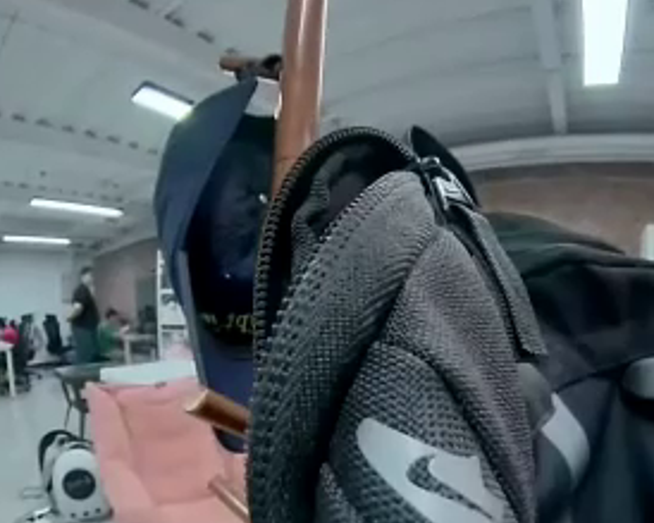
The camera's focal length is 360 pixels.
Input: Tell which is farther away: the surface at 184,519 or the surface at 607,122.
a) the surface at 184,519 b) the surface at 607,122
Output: b
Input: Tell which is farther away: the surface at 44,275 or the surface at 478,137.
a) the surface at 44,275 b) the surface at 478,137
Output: a
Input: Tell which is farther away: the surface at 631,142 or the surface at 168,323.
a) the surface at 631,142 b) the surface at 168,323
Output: b
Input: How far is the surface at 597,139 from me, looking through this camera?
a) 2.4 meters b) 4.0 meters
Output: a
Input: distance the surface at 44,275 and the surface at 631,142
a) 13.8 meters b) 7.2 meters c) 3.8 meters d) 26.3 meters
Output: b
